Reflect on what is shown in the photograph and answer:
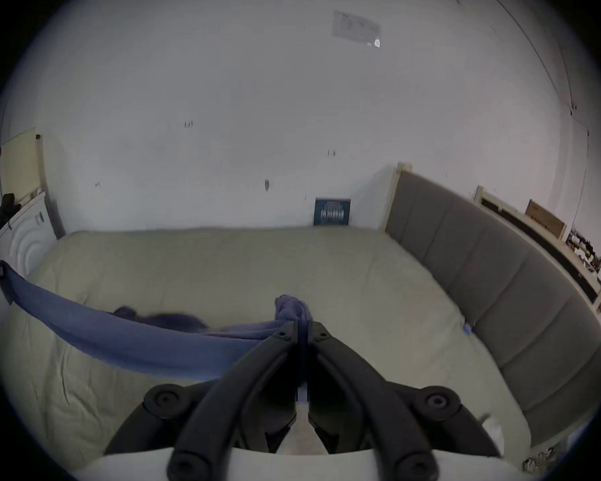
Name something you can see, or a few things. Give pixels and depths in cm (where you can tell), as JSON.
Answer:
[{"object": "shirt", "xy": [140, 339]}, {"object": "grey padded headboard", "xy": [507, 295]}, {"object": "bed", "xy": [226, 268], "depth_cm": 52.4}]

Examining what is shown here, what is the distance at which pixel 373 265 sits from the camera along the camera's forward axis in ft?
1.825

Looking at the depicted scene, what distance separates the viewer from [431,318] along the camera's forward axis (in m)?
0.370

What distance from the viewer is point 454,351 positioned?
286 millimetres

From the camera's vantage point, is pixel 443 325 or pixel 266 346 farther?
pixel 443 325

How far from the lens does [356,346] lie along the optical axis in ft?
1.111

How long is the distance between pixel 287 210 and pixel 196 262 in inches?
19.01

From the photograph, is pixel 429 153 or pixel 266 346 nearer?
pixel 266 346

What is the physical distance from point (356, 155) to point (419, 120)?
0.407 meters

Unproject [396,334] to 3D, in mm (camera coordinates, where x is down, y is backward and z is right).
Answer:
(208, -353, 211)

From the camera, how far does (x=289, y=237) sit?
0.689m

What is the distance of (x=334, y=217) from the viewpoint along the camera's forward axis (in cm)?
92.1

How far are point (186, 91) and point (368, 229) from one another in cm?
95.7

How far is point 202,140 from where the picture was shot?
2.133ft

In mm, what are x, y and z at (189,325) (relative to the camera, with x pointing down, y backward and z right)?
(181, -336, -239)

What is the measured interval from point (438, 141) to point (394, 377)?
1099 millimetres

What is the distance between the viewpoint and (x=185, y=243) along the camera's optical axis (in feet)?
2.021

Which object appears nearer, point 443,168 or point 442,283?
point 442,283
